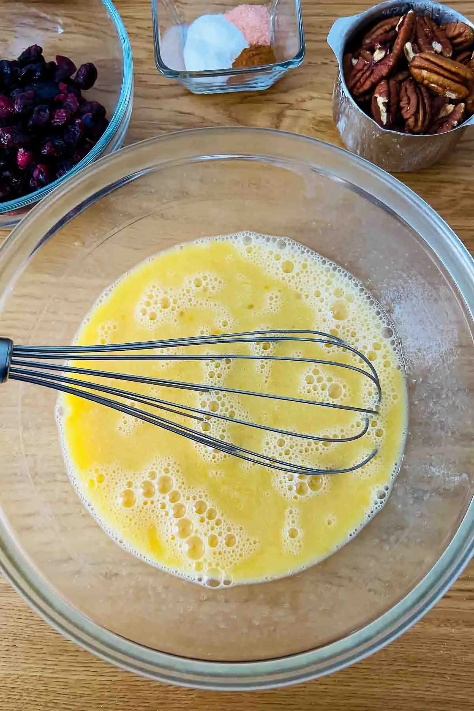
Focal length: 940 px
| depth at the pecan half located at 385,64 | 0.445m |
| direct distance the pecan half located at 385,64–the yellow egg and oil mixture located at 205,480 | 0.217m |
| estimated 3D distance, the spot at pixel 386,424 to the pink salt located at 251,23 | 0.216m |
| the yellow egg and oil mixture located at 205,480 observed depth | 0.458m |
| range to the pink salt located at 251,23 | 0.480m |
